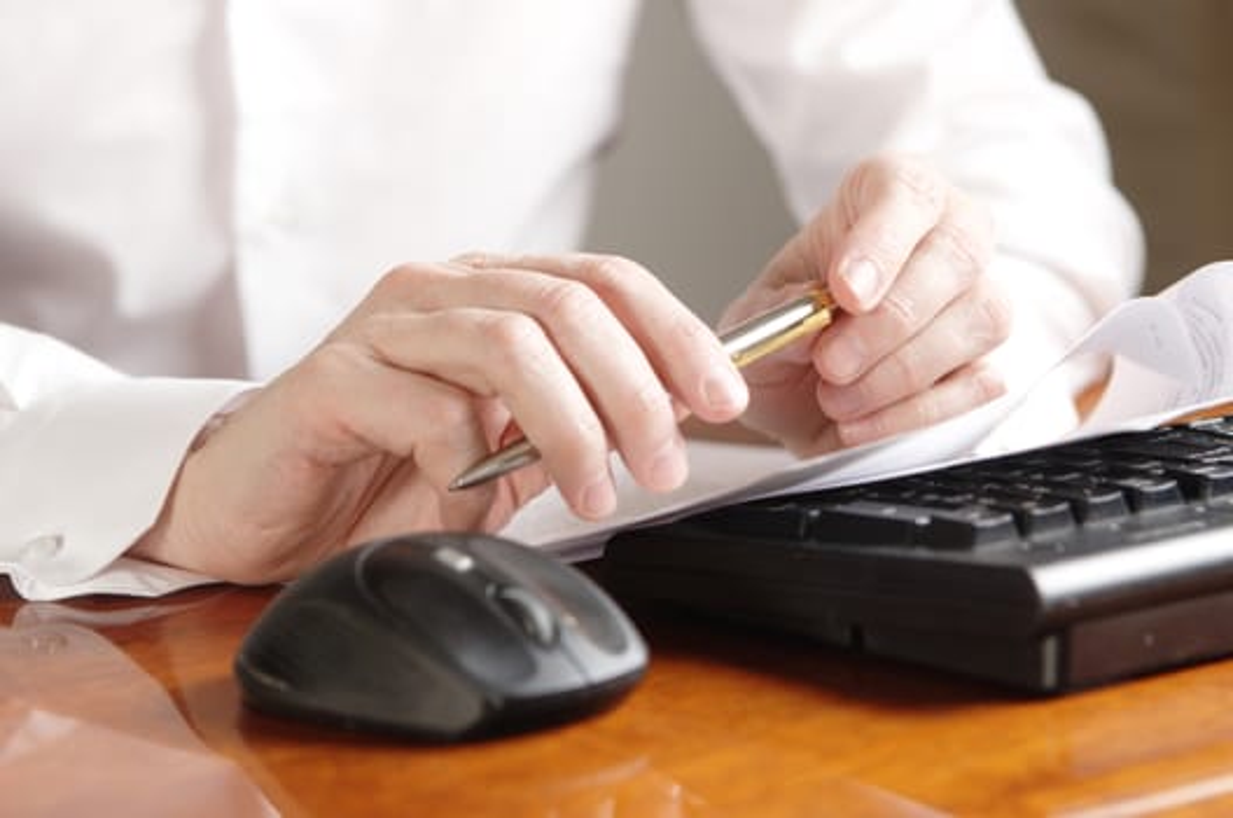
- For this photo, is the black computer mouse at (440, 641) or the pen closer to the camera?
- the black computer mouse
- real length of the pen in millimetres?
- 131 mm
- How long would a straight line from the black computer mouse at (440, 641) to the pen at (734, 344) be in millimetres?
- 212 mm
